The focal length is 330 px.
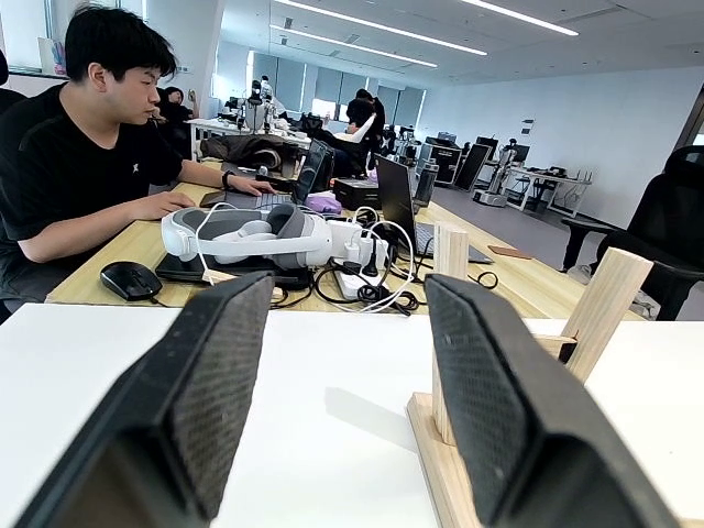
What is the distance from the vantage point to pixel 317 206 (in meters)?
1.085

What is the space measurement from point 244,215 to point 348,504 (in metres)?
0.579

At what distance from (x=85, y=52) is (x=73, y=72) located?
0.209 feet

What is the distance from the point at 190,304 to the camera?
0.073 meters

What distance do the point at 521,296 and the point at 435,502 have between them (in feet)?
2.045

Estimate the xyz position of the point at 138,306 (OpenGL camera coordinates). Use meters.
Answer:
(-0.314, -0.051, -0.497)

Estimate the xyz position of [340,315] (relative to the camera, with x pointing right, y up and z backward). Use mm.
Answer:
(-16, -72, -559)

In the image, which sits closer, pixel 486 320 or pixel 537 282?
pixel 486 320

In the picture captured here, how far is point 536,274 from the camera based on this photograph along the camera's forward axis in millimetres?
974

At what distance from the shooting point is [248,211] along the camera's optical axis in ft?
2.342

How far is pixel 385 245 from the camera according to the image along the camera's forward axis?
0.700 m

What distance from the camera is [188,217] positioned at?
60.9cm

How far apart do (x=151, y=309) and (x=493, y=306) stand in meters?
0.522

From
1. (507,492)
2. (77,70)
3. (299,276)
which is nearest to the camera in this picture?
(507,492)

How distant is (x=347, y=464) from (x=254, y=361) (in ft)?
0.902

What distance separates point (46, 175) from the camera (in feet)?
2.472

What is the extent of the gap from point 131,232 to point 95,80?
388 millimetres

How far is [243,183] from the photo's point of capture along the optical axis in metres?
1.184

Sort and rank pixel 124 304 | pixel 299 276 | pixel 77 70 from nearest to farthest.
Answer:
pixel 124 304 → pixel 299 276 → pixel 77 70

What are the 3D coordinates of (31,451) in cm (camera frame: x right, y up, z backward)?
(-26.7, -15.1, -27.6)

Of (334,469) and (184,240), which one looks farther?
(184,240)

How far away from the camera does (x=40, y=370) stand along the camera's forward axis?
35.2cm

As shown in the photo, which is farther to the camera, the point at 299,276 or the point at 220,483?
the point at 299,276
